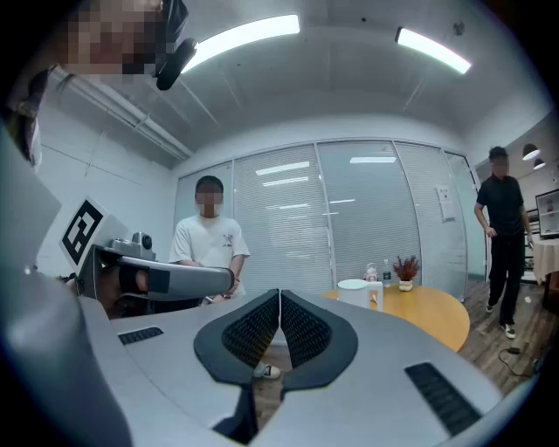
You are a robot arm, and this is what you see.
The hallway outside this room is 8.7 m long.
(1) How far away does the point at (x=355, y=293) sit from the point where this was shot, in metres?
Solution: About 0.45m
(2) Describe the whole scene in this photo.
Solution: A wide-angle view looks past a dark gripper into a bright room with glass partitions and blinds. One person in a white T-shirt stands on the left, another in dark clothes is on the right, and part of a third person shows at the top left. A round wooden table holds a white mug, a bottle and a small potted plant.
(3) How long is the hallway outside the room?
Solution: 8.7 m
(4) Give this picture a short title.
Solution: Gripper's view of a bright office
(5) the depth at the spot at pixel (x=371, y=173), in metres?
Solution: About 1.26m
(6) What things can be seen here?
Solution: There are people, a gripper, a wooden table, a white mug, a bottle, a potted plant, ceiling lights, glass partitions and a black and white marker on the wall.
